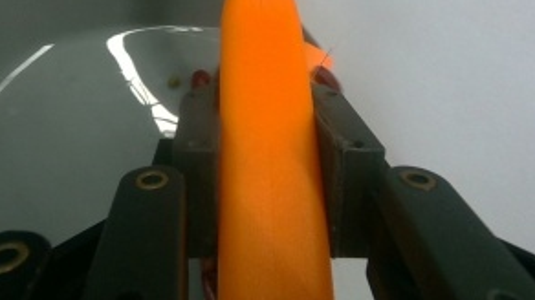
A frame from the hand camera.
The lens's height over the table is 157 millimetres.
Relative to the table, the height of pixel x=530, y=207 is 0 millimetres.
